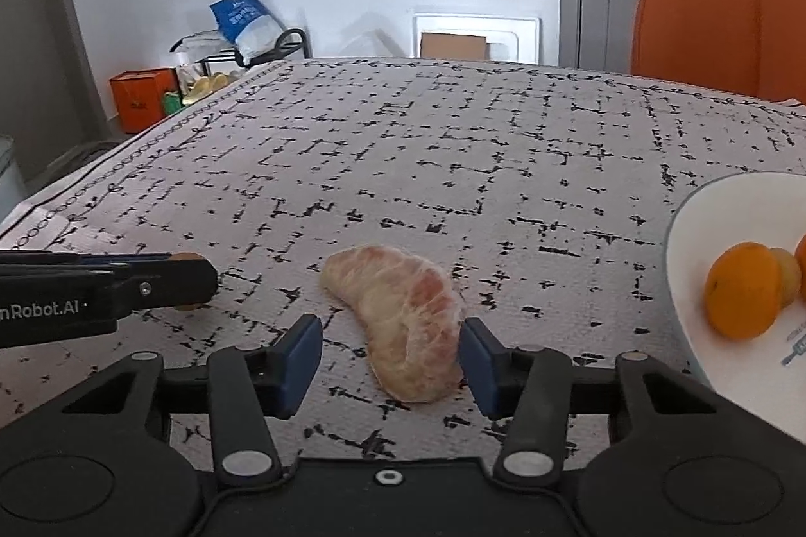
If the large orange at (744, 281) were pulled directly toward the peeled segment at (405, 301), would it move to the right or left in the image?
left
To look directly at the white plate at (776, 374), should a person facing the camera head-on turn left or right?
left
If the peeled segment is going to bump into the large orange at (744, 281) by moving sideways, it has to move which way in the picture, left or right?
right
